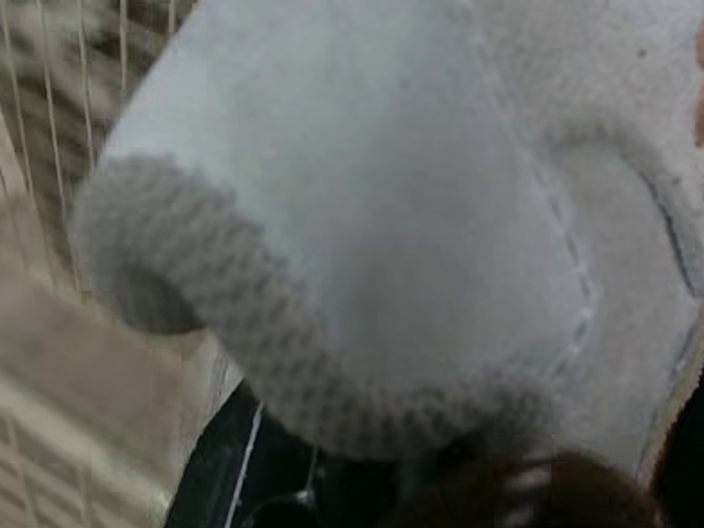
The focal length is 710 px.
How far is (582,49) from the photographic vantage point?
2.12 inches

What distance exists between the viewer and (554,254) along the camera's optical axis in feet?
0.179

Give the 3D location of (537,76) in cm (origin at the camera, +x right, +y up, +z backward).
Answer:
(1.4, 1.5, -5.3)

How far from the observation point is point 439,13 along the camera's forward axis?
0.172 feet

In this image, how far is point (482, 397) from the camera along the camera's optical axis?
0.055m

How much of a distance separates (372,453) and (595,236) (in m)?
0.025

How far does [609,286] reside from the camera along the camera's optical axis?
5.6 cm

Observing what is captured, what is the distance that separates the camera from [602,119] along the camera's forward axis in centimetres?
5.4

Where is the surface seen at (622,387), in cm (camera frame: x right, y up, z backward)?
(2.3, -1.1, -5.8)

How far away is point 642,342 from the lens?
0.058 m

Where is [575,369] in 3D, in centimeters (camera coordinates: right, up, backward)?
(1.8, -0.9, -5.6)

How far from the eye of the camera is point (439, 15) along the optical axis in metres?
0.052

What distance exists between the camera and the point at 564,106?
54 mm
